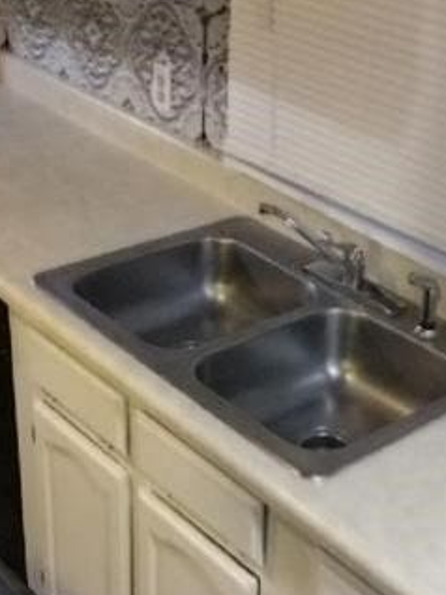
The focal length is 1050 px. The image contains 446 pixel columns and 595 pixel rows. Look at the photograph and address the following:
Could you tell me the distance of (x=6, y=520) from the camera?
2.33 metres

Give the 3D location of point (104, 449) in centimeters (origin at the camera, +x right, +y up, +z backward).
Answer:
(-21, -27, -187)

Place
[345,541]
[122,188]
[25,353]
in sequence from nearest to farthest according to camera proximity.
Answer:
1. [345,541]
2. [25,353]
3. [122,188]

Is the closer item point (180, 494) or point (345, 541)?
point (345, 541)

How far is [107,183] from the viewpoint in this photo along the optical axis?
2455mm

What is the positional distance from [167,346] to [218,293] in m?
0.17

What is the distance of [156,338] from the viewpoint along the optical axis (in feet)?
7.03

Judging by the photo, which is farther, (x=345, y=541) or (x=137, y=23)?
(x=137, y=23)

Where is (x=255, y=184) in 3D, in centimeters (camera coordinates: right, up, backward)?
(7, 24, -225)

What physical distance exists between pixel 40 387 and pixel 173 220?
0.49 metres

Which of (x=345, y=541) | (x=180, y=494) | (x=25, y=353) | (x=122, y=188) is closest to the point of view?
(x=345, y=541)

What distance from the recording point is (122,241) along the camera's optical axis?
2180mm

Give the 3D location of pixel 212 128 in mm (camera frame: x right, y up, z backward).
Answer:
(-20, 370, -2350)

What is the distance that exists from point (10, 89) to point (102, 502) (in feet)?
4.97

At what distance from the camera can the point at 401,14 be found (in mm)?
1794

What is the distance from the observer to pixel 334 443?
189 centimetres

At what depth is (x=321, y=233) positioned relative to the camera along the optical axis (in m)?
2.10

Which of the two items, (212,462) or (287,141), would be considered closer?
(212,462)

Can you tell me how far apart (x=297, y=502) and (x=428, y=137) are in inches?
28.3

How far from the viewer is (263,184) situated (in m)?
2.23

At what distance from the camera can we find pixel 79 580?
82.1 inches

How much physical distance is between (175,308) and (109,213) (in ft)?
0.91

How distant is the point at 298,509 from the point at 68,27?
1.73 m
